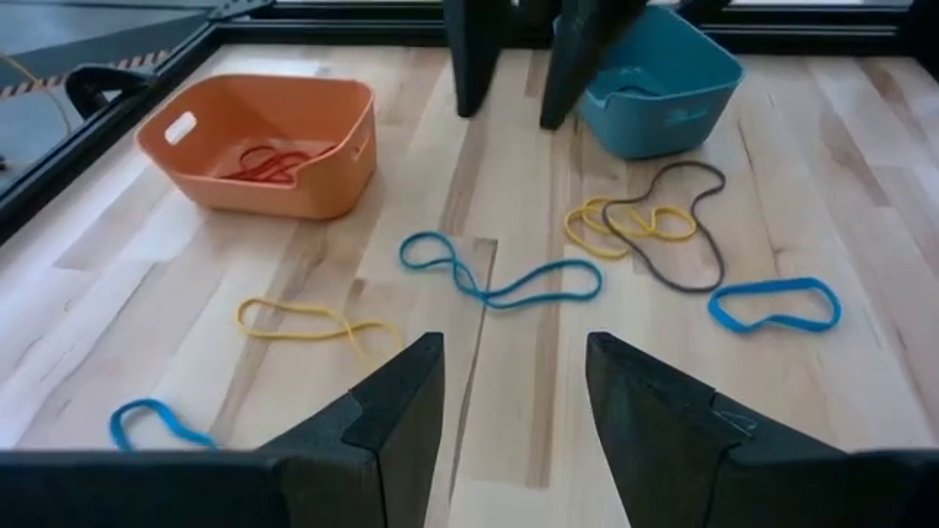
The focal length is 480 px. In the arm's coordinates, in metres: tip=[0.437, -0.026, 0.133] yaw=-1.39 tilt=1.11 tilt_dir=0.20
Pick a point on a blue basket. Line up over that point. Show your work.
Blue basket: at (656, 74)
Spot straight below the gripper: (507, 526)
Error right in the image ~ 0.153 m
Error up in the image ~ 0.364 m
Image right, in the arm's axes = (cos(yaw), sin(yaw)) = (cos(-1.39), sin(-1.39)) = (0.180, -0.984)
Image up, in the arm's axes = (-sin(yaw), cos(yaw)) = (0.984, 0.180)
Move = error right * image right + error up * image up = 0.153 * (0.180, -0.984) + 0.364 * (0.984, 0.180) = (0.386, -0.085) m
New position = tip + move = (0.437, -0.026) + (0.386, -0.085) = (0.823, -0.111) m
Length of the move = sqrt(0.386**2 + (-0.085)**2) = 0.395 m
Lined up already (within 0.02 m)? 0.395 >= 0.02, so no
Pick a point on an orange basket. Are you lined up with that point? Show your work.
Orange basket: at (258, 140)
Spot straight below the gripper: (507, 526)
Error right in the image ~ -0.196 m
Error up in the image ~ 0.293 m
Image right, in the arm's axes = (cos(yaw), sin(yaw)) = (cos(-1.39), sin(-1.39)) = (0.180, -0.984)
Image up, in the arm's axes = (-sin(yaw), cos(yaw)) = (0.984, 0.180)
Move = error right * image right + error up * image up = -0.196 * (0.180, -0.984) + 0.293 * (0.984, 0.180) = (0.253, 0.246) m
New position = tip + move = (0.437, -0.026) + (0.253, 0.246) = (0.690, 0.220) m
Length of the move = sqrt(0.253**2 + 0.246**2) = 0.353 m
Lined up (within 0.02 m)? 0.353 >= 0.02, so no
